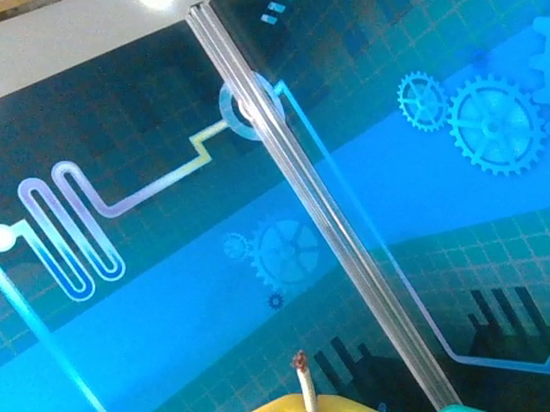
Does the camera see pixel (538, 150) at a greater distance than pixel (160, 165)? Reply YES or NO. NO
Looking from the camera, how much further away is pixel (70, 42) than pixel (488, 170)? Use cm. Something like 222.0 cm.
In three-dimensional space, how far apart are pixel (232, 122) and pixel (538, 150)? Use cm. Straight line: 53.4 cm.
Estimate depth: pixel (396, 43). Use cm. Pixel (396, 43) sits about 59.8 cm away.
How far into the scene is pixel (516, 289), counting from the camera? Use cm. About 63.9 cm from the camera.
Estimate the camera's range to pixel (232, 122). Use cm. That's 89.0 cm.
